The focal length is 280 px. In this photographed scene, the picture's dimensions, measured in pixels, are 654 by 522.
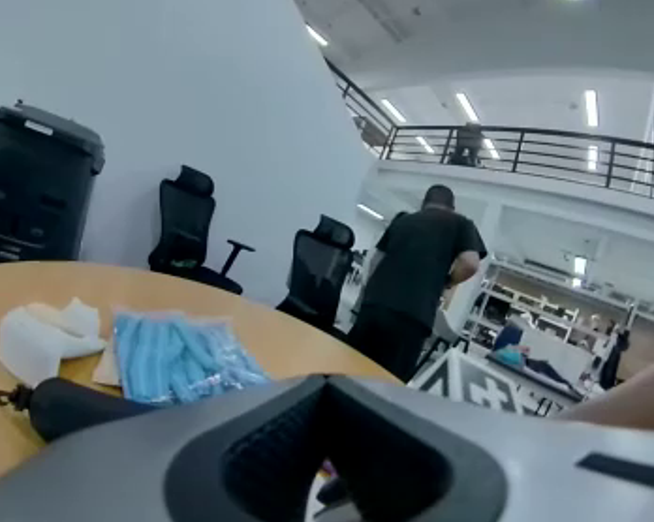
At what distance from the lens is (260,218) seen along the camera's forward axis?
257.5 centimetres

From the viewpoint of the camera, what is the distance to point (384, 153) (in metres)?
5.276

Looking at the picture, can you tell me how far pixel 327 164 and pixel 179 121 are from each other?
1626 millimetres

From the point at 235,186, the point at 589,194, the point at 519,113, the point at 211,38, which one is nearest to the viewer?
the point at 211,38

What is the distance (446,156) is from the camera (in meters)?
4.361

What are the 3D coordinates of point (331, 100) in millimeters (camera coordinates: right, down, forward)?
(48, -1688, 2696)

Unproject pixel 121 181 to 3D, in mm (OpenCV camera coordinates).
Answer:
(-1392, -517, 1621)

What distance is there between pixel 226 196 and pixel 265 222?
497 millimetres

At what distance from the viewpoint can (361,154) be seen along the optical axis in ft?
10.947

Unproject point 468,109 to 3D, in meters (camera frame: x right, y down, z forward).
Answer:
(2.512, -2.637, 4.260)

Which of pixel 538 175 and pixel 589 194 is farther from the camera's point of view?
pixel 538 175

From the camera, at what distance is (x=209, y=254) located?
2291mm

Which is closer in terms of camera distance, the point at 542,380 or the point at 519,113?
the point at 542,380

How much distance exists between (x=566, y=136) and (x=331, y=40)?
4312mm

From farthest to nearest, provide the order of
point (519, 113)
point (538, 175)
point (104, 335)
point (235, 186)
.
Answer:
point (519, 113), point (538, 175), point (235, 186), point (104, 335)

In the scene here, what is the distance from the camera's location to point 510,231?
13.354 ft

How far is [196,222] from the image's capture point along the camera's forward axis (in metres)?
1.979

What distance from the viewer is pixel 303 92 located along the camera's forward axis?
242.4 centimetres

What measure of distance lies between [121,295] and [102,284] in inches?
2.30

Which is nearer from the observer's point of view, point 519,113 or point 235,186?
point 235,186

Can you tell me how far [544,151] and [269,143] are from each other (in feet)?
12.833

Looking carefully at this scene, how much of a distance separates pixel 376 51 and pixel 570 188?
156.18 inches

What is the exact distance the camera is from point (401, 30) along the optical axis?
3801 millimetres
